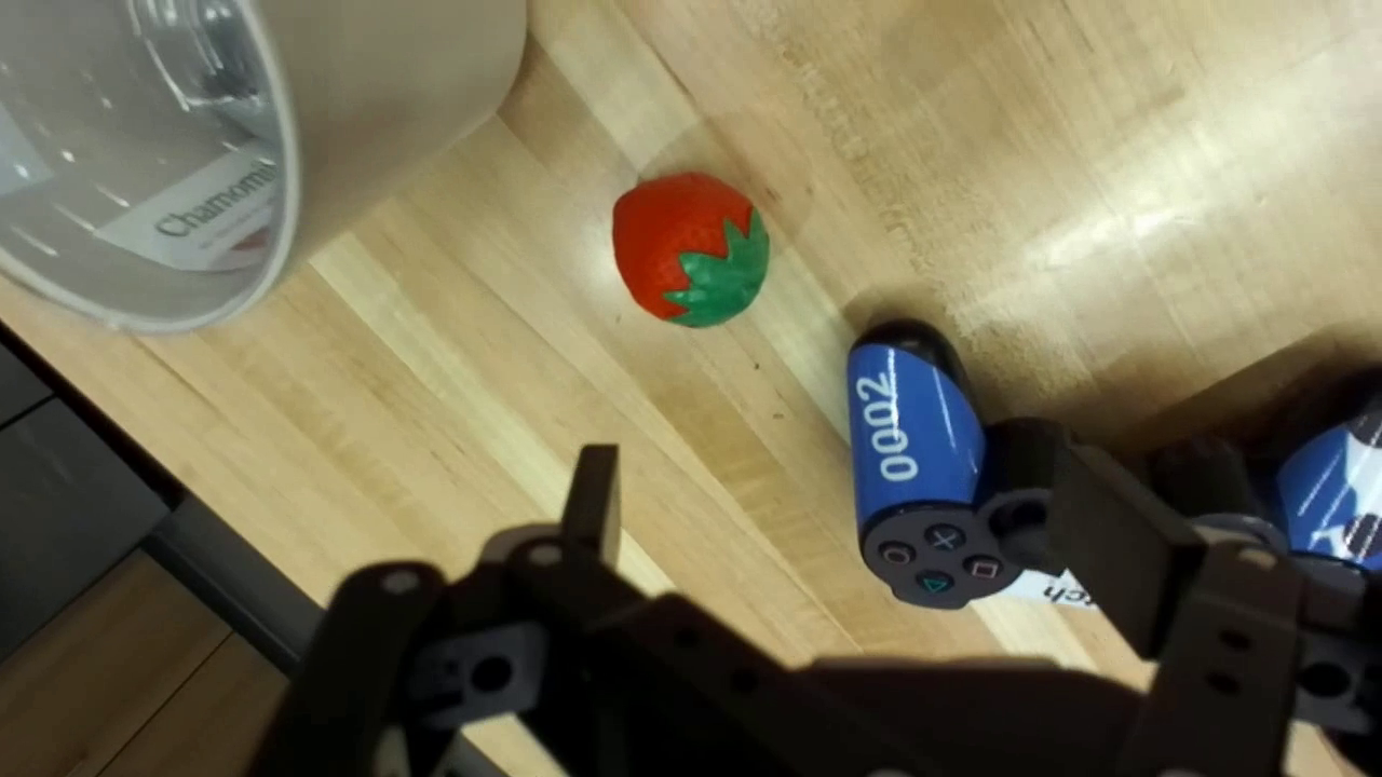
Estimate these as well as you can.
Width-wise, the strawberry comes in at 4.3 centimeters.
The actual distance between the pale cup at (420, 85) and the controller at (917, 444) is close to 15.9 centimeters.
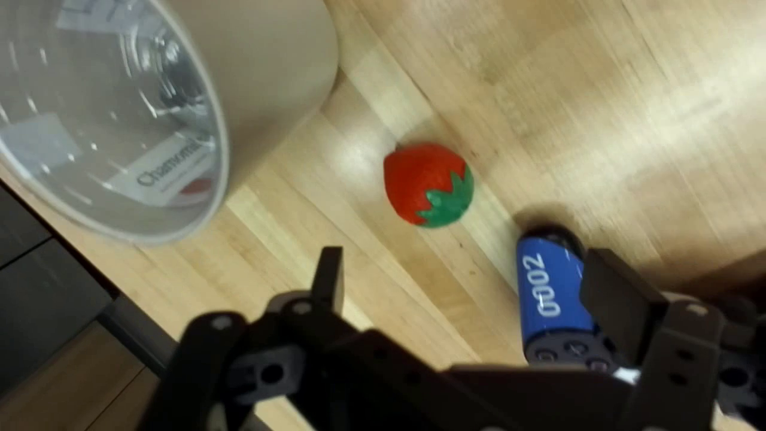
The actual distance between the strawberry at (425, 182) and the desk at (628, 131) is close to 9.9 centimeters.
